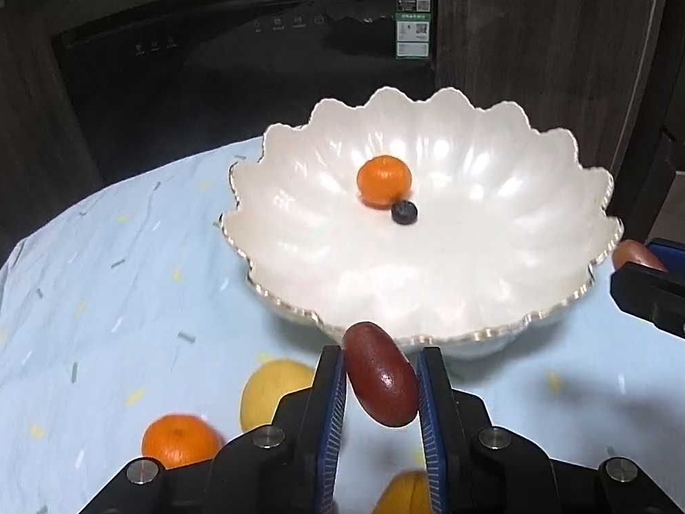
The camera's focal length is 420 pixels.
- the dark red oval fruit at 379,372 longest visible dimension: 0.033 m
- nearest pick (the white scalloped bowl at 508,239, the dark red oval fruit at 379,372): the dark red oval fruit
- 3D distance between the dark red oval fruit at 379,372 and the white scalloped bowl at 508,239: 0.242 m
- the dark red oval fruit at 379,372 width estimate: 0.018 m
